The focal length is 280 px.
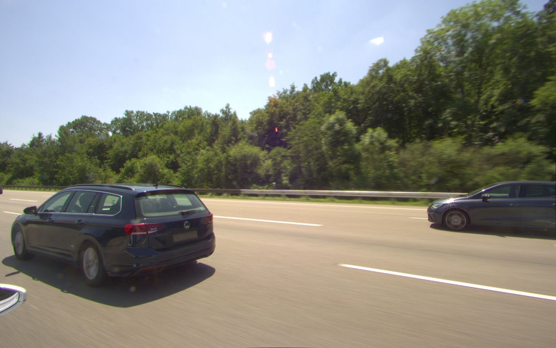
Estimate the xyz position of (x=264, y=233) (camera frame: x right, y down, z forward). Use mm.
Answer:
(-392, 1498, 8246)

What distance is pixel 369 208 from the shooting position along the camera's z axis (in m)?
15.6

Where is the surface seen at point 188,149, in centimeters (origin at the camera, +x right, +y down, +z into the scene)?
(-1561, -490, 4916)

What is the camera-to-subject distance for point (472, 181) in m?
19.8

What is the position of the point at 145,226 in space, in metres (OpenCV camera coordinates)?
(-1.63, 0.56, 3.49)

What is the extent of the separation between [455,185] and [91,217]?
72.6ft

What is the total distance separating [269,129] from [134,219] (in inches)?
1399

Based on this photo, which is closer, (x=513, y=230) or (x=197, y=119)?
(x=513, y=230)

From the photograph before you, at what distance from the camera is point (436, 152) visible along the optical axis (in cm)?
2177

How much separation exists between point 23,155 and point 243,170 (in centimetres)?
7371

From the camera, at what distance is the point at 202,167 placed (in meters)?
34.0

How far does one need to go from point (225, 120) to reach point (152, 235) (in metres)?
59.9

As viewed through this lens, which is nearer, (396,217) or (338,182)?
(396,217)

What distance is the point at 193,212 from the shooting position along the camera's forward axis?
329 centimetres

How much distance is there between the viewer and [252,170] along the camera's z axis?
30857 millimetres

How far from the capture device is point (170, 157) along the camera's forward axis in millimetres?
53982

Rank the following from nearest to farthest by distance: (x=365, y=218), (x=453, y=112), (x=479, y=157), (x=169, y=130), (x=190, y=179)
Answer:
(x=365, y=218), (x=479, y=157), (x=453, y=112), (x=190, y=179), (x=169, y=130)

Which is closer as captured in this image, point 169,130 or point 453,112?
point 453,112

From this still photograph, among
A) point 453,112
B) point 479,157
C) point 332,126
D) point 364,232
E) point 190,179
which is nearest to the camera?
point 364,232

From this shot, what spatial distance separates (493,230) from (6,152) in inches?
4179

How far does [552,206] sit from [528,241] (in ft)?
3.70

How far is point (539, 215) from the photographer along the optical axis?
742 centimetres

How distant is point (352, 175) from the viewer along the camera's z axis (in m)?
25.8
